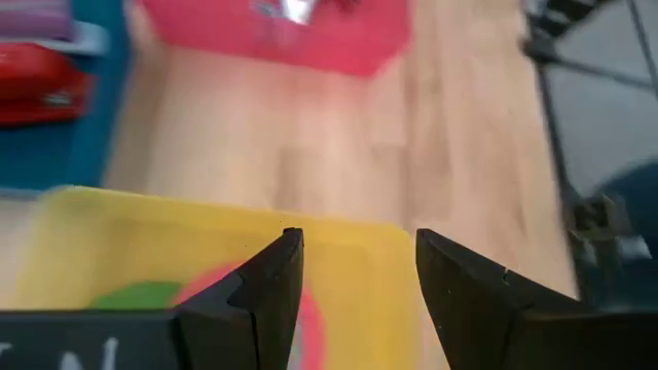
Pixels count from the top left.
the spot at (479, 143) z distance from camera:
39.0 centimetres
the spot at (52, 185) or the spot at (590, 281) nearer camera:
The spot at (52, 185)
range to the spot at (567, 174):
40.7 centimetres
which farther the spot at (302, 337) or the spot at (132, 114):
The spot at (132, 114)
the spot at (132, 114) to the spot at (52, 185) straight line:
8.5 centimetres
